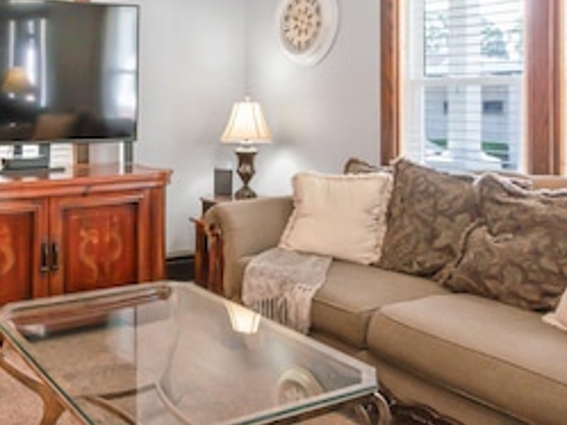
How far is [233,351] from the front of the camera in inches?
88.5

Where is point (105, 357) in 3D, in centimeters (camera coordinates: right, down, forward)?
(-57, 46, 216)

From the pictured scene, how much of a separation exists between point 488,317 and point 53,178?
6.54 ft

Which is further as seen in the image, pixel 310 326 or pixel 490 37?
pixel 490 37

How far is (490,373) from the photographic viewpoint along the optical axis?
223cm

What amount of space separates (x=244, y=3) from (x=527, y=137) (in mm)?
2136

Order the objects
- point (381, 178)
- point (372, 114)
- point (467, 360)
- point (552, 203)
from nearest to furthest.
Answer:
point (467, 360) < point (552, 203) < point (381, 178) < point (372, 114)

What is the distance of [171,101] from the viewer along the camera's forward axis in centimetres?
437

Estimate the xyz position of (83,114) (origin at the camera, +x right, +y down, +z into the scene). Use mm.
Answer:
(-1111, -541, 3632)

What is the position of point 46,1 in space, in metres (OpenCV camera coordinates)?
(-1.24, -1.12, 3.36)

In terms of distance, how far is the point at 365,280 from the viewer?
9.60ft

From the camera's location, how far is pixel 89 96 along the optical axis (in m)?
3.64

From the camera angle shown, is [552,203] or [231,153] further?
[231,153]

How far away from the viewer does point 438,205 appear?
311 centimetres

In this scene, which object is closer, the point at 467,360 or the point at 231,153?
the point at 467,360

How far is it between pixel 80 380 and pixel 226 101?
9.87 feet

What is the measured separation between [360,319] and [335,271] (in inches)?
16.1

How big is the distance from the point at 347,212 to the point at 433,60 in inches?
41.7

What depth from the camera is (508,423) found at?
7.40 ft

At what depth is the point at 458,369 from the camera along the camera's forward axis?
2308 mm

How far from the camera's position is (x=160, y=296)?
271 cm

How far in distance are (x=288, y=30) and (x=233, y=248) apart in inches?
70.0

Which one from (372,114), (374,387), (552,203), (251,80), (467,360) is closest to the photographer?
(374,387)
